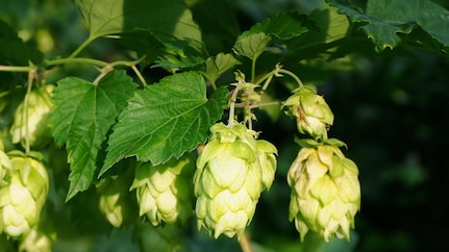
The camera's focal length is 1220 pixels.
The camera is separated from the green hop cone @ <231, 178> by 0.406m.
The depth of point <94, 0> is 0.472m.
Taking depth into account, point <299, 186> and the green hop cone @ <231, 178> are 0.039m apart.
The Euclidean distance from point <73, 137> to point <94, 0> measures 0.063m.
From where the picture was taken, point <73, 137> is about 0.438m away.
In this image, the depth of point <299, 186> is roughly 0.434m.
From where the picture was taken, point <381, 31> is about 0.420m away.
